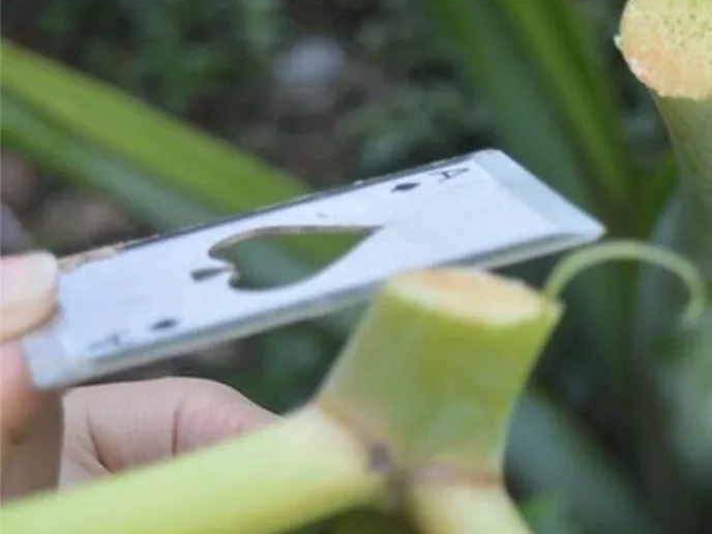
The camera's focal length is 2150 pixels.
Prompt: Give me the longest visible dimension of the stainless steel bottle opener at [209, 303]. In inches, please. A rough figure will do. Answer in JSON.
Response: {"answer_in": 3}

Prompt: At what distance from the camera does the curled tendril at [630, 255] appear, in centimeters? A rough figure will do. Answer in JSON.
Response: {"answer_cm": 32}

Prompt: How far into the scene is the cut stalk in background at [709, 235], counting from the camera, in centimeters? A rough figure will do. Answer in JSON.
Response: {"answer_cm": 52}

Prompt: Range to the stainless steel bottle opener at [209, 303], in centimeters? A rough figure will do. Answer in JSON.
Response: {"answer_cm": 31}

